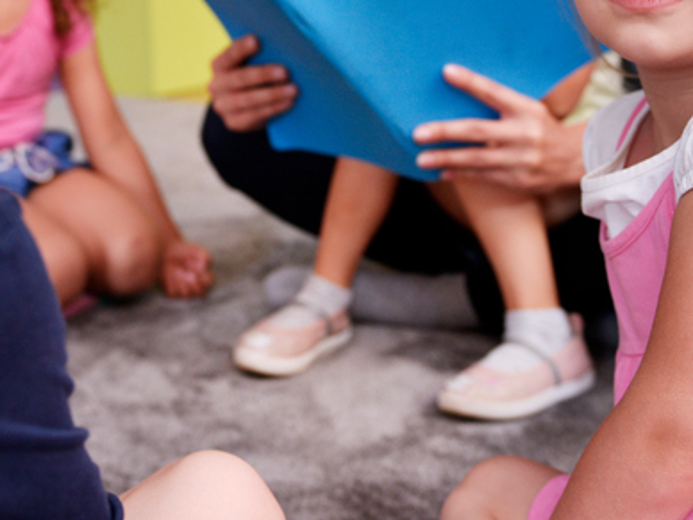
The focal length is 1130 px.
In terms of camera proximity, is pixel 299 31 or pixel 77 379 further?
pixel 77 379

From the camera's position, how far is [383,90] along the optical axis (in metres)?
0.99

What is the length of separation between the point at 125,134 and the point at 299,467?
0.68 meters

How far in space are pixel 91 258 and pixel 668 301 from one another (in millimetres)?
923

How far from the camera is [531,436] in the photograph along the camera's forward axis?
1.04m

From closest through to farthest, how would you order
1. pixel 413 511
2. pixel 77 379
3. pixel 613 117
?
pixel 613 117 → pixel 413 511 → pixel 77 379

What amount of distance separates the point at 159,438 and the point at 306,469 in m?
0.15

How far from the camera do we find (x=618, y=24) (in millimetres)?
586

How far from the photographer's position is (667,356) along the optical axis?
558 millimetres

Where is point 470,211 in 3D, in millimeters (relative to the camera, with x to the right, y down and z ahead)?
(122, -49, 1128)

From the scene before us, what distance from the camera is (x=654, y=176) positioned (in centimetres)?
62

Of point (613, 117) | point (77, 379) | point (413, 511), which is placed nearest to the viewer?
point (613, 117)

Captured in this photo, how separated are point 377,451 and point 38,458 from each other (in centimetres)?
60

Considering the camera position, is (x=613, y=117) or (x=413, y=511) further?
(x=413, y=511)

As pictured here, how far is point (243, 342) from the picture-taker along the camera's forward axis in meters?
1.19

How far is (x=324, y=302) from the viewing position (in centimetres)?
124

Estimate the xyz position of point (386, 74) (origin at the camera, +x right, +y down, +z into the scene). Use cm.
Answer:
(4, -16, 99)

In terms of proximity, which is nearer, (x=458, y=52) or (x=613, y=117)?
(x=613, y=117)

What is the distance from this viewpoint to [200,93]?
2.89 metres

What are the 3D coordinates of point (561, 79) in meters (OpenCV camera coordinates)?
(0.20, -0.17, 1.04)

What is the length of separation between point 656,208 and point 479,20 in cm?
42

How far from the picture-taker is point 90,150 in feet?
4.96

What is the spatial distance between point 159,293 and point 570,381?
1.85ft
